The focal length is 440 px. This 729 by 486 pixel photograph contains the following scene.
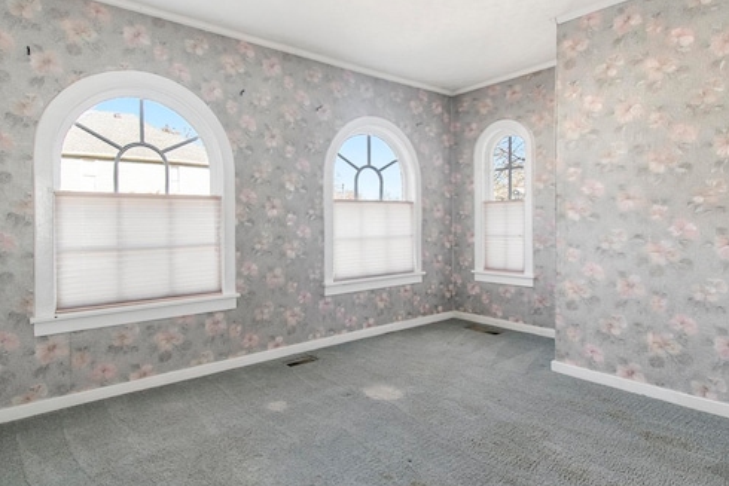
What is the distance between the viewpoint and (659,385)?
9.99 feet

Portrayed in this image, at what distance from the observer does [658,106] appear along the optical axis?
9.83 ft

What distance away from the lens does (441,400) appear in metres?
2.97

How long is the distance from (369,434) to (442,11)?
9.52ft

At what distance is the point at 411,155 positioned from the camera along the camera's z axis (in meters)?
4.94

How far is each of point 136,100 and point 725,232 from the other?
3947mm

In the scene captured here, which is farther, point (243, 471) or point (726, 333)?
point (726, 333)

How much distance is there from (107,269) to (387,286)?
106 inches

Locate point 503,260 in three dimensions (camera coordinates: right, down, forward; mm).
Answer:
(1542, 201, 5021)

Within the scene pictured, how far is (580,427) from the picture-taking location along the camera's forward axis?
263 centimetres

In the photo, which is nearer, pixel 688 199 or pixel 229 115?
pixel 688 199

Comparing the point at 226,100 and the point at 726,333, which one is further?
the point at 226,100

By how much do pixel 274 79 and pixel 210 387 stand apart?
2.55 m

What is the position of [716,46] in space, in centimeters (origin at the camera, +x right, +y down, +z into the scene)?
(211, -118, 278)

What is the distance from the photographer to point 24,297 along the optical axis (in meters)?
2.64

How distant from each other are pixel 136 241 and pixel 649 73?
12.1 ft

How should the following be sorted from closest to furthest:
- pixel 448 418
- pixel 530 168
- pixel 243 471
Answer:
1. pixel 243 471
2. pixel 448 418
3. pixel 530 168

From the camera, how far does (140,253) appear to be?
314 centimetres

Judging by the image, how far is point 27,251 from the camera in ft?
8.71

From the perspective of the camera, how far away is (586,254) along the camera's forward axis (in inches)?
133

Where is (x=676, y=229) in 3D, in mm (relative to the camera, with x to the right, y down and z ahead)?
(1998, -85, 2952)

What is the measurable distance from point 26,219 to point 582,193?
381 centimetres

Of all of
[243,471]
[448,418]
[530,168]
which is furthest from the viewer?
[530,168]
